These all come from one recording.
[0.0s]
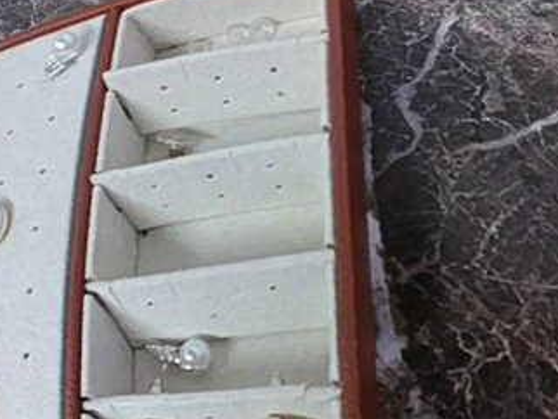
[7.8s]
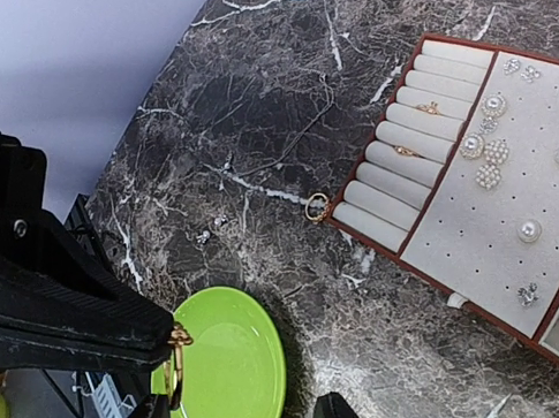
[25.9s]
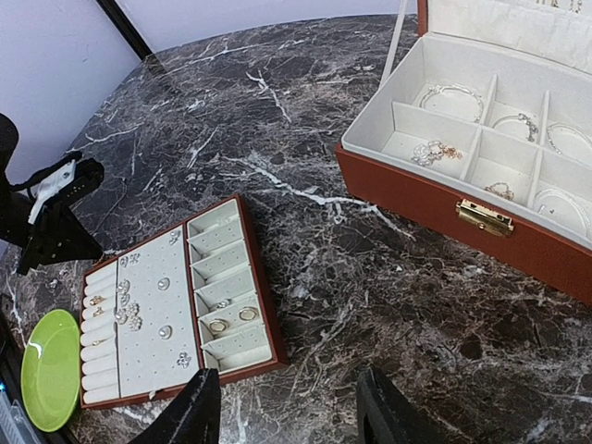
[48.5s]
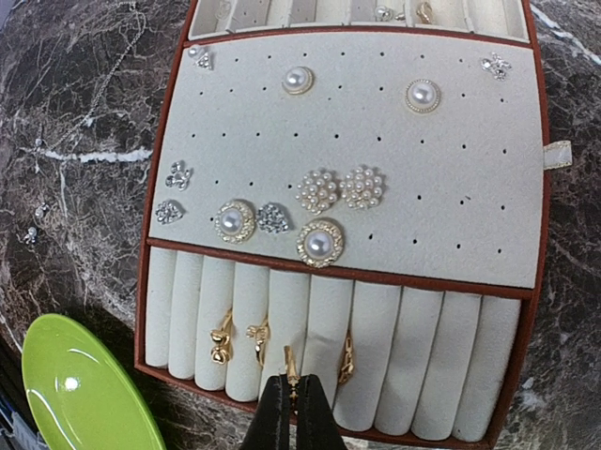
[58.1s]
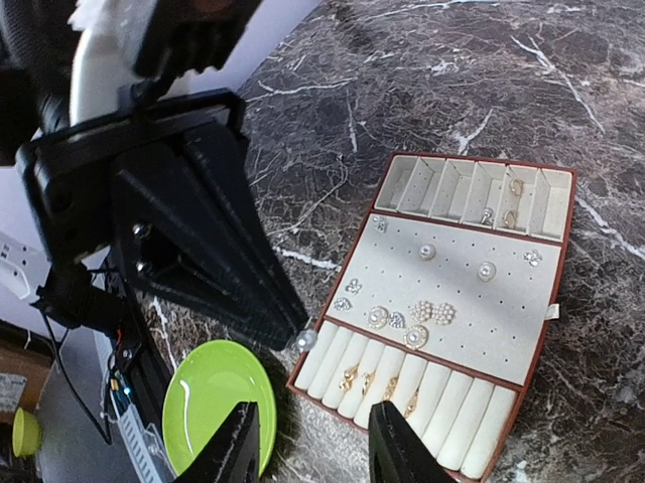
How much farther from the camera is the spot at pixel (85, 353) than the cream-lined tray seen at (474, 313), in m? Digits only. 0.311
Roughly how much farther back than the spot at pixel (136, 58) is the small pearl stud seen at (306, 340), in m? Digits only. 0.037
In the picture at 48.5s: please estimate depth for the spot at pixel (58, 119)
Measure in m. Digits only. 0.188
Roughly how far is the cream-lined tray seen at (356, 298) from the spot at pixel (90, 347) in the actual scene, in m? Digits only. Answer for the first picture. 0.054
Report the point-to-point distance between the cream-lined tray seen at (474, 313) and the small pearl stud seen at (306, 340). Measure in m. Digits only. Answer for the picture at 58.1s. 0.131
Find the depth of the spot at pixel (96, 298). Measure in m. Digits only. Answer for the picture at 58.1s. 0.416
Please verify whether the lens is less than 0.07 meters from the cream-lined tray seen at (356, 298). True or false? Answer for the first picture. False.
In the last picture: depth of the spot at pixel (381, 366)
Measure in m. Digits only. 0.211
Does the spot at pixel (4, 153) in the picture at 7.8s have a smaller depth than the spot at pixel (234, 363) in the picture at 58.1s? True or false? True.
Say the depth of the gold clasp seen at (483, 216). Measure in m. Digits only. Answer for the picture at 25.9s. 0.162
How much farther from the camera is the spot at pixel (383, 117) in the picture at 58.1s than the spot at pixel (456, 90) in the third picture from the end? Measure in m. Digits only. 0.067
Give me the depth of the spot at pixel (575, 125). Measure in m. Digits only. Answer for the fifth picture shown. 0.218
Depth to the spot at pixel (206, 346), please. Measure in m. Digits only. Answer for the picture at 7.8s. 0.313
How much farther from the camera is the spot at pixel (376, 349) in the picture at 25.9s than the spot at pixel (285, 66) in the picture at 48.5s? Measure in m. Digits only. 0.086
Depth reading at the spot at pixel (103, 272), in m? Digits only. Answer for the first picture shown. 0.121
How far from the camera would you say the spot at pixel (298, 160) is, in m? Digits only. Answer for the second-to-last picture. 0.109
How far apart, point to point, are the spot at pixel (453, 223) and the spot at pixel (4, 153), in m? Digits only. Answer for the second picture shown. 0.214
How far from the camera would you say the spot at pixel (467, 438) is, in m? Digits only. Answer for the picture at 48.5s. 0.088
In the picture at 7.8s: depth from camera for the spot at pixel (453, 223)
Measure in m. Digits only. 0.203
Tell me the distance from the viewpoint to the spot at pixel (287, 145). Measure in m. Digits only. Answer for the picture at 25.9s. 0.330
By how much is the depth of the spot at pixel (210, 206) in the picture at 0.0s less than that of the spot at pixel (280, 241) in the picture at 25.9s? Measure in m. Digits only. 0.144
